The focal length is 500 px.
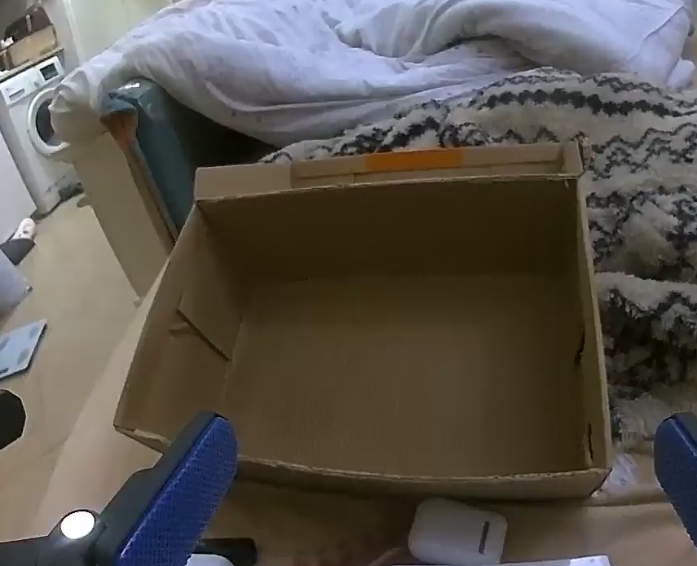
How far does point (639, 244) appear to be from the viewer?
1.076 feet

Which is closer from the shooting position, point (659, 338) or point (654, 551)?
point (654, 551)

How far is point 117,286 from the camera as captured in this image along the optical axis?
1610 millimetres

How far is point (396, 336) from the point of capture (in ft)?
1.25

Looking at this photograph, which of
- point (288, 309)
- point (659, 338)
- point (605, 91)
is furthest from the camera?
point (605, 91)

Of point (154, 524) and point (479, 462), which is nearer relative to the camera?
point (154, 524)

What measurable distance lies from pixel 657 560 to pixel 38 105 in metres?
3.22

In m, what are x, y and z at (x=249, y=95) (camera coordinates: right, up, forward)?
(-0.145, 0.254, 0.650)

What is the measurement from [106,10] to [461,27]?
3.23 m

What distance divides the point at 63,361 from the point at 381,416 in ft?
4.47

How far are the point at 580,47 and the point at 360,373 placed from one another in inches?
24.11

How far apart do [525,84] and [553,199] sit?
0.30m

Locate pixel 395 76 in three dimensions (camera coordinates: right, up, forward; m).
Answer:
(0.061, 0.303, 0.694)

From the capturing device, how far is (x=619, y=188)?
1.312 ft

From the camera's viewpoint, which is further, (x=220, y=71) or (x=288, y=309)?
(x=220, y=71)

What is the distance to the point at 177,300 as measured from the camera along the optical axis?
35.3cm

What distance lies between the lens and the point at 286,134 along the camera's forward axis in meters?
0.70

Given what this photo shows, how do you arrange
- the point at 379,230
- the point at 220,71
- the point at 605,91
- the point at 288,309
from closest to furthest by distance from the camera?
the point at 379,230 → the point at 288,309 → the point at 605,91 → the point at 220,71

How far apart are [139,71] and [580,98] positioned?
590mm

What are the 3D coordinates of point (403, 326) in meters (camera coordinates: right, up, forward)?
(0.041, -0.034, 0.382)

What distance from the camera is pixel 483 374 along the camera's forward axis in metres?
0.34

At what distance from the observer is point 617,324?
30.0 cm

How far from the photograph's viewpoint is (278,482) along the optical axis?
303 mm
